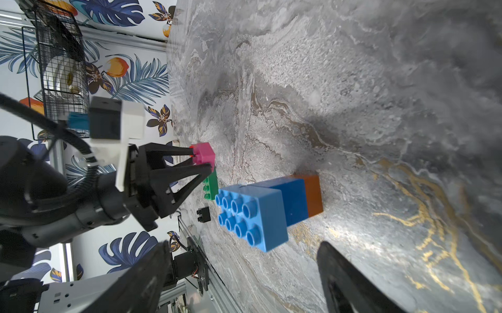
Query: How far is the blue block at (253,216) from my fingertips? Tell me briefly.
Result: Distance from the claw tips to the blue block at (253,216) is estimated at 2cm.
